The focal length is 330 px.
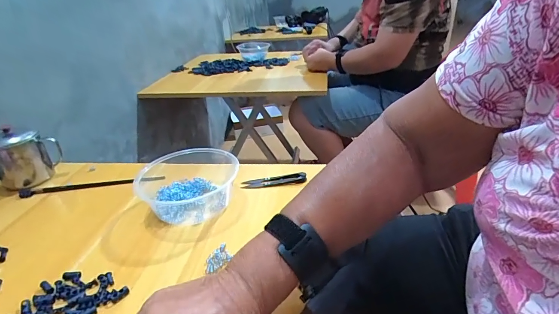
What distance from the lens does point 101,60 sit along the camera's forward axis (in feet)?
3.001

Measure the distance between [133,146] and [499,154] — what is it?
0.994m

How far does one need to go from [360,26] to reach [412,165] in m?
0.955

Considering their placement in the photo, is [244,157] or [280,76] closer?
[280,76]

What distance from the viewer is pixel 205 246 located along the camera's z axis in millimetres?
411

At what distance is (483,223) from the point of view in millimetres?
252

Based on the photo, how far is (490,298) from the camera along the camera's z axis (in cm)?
28.6

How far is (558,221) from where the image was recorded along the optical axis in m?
0.189

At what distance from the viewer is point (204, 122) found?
1606 millimetres

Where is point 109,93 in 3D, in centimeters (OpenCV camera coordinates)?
(-48.4, -18.1, 93.2)

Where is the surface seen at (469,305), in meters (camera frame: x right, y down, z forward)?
(0.182, 0.142, 0.314)

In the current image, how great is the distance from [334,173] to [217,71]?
0.978m

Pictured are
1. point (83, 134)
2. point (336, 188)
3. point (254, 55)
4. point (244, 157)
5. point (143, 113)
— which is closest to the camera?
point (336, 188)

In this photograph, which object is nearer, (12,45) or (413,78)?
(12,45)

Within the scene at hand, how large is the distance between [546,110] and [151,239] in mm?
423

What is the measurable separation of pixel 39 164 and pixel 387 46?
88.6 centimetres

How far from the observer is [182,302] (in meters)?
0.242

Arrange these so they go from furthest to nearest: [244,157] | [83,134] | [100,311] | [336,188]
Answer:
[244,157]
[83,134]
[100,311]
[336,188]

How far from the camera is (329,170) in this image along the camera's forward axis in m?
0.321

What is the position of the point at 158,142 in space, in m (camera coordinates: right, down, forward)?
(-0.425, -0.052, 1.155)

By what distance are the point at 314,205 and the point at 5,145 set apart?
53.3cm

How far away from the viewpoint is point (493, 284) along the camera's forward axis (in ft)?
0.948
